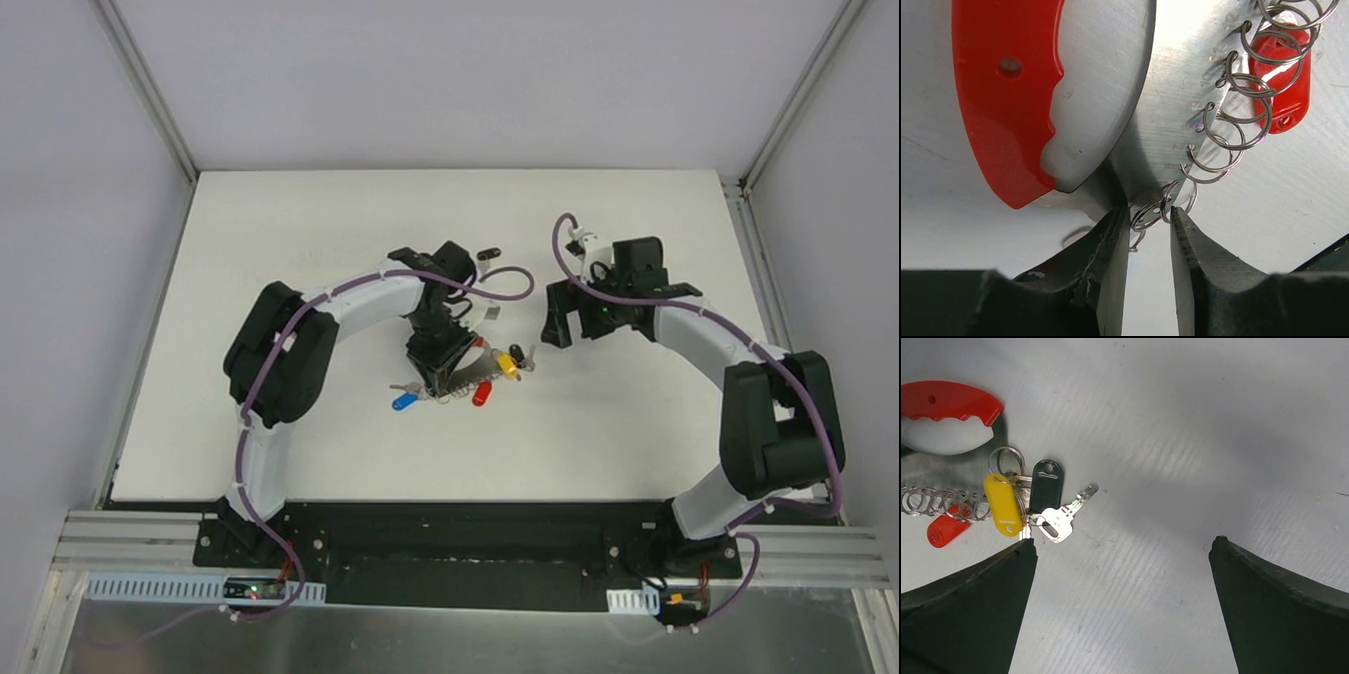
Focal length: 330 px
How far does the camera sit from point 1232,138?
about 13.7 cm
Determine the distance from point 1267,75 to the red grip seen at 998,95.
about 8.7 cm
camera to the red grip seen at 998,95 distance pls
about 10.0 cm
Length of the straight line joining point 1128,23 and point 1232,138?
about 6.8 cm
